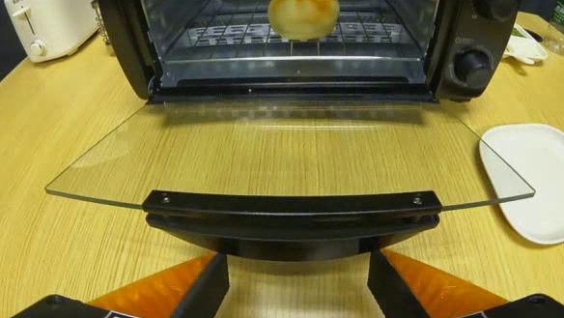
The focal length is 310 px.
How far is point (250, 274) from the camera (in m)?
0.165
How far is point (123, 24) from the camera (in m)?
0.204
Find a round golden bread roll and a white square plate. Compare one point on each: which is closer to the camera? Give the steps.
Round golden bread roll: at (303, 12), depth ≈ 24.7 cm
White square plate: at (545, 181), depth ≈ 19.5 cm
Depths: 19.5 < 24.7
Answer: white square plate
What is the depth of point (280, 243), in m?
0.116
